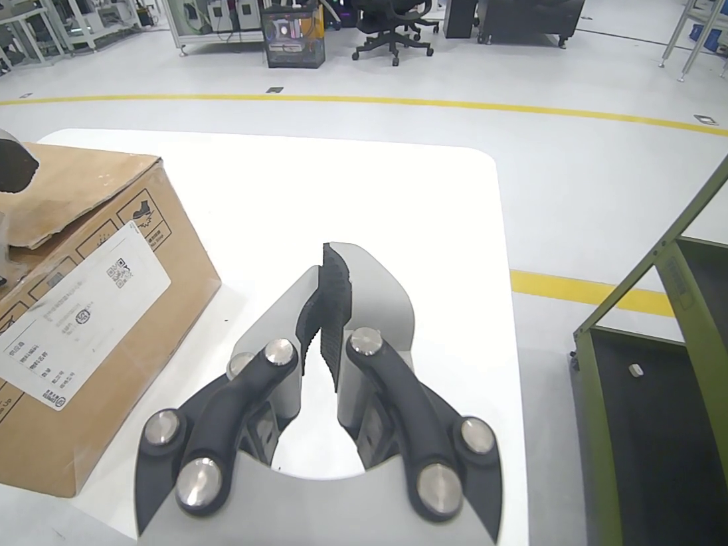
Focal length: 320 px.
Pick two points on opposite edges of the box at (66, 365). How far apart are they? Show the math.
True size ≈ 30.0 cm
Endpoints: (66, 147), (66, 496)
Size in the image = 496 − 147 = 349 px
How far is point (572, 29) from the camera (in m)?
2.617
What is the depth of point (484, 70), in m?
2.421
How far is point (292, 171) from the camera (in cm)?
53.0
